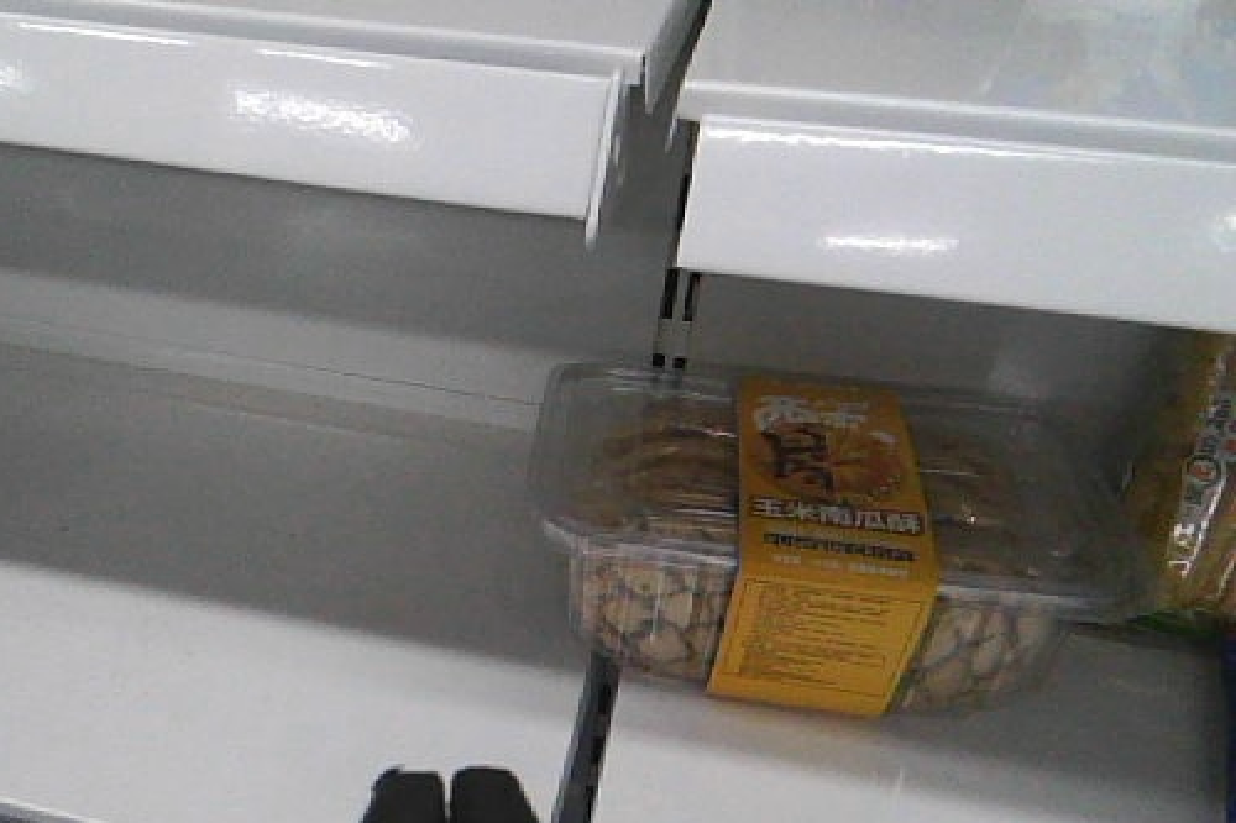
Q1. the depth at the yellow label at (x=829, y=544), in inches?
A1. Maybe 18.4 inches.

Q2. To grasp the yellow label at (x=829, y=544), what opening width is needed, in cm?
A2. I'd estimate 7.2 centimeters.

